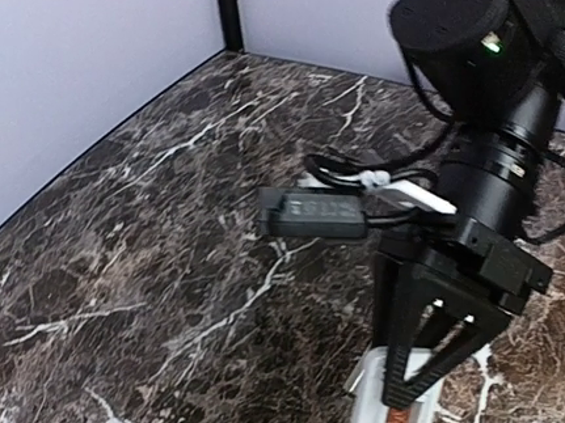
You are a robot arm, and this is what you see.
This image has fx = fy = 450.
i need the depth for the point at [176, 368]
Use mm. 378 mm
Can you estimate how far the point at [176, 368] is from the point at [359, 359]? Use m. 0.16 m
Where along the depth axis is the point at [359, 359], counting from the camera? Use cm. 37 cm
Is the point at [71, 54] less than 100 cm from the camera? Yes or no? yes
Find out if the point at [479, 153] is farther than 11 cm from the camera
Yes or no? yes
